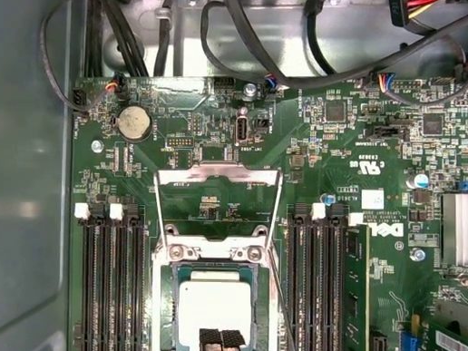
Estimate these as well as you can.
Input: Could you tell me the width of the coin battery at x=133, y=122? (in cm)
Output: around 2.0 centimeters
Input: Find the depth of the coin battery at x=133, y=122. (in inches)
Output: around 8.6 inches
